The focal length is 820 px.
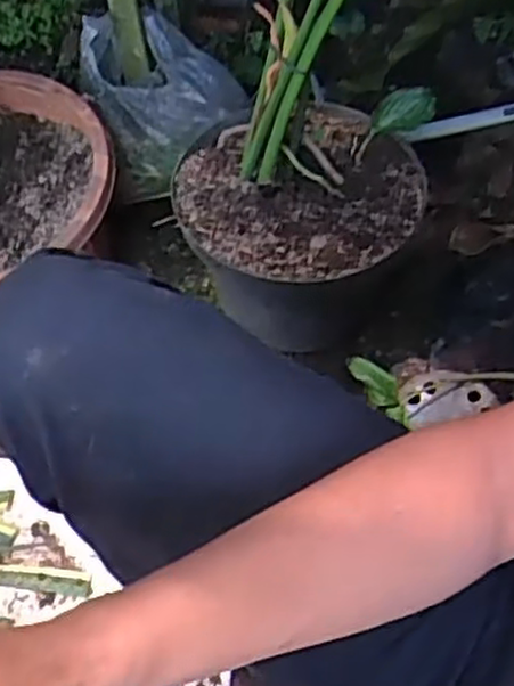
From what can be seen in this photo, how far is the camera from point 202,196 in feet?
2.940

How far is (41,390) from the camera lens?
0.406m

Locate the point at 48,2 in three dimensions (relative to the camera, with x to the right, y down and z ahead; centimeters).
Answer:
(-36.2, -59.0, 138.4)

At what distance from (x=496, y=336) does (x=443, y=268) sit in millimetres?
120

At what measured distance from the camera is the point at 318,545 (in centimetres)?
37.2

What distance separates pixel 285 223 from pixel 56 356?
0.498m

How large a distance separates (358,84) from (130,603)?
111.8cm

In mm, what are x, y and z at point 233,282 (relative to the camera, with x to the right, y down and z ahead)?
(-25, -63, 842)

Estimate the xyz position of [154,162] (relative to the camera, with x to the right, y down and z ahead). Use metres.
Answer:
(-0.129, -0.227, 1.015)

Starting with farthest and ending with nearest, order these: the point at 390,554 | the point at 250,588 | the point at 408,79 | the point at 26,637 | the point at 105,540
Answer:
the point at 408,79 > the point at 105,540 > the point at 390,554 > the point at 250,588 > the point at 26,637

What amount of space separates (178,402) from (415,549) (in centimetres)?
13.9

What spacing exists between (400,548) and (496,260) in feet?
2.306

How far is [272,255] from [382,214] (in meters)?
0.134

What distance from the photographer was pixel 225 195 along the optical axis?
89.1cm

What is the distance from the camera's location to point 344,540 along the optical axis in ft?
1.241

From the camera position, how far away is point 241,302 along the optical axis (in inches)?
34.60

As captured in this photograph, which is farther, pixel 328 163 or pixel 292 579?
pixel 328 163

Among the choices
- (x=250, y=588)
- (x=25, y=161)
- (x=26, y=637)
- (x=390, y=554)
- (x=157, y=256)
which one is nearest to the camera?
(x=26, y=637)

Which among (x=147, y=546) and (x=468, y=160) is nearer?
(x=147, y=546)

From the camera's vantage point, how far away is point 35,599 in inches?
32.92

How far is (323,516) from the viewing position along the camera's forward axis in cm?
38.4

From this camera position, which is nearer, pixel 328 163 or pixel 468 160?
pixel 328 163

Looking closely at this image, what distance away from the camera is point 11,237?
84.8cm
